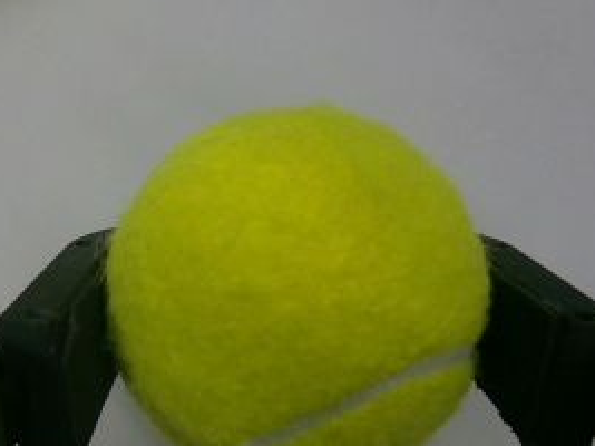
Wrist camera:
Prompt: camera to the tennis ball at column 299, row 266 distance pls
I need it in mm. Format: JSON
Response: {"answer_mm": 68}

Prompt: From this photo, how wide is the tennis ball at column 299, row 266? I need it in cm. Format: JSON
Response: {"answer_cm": 6.0}

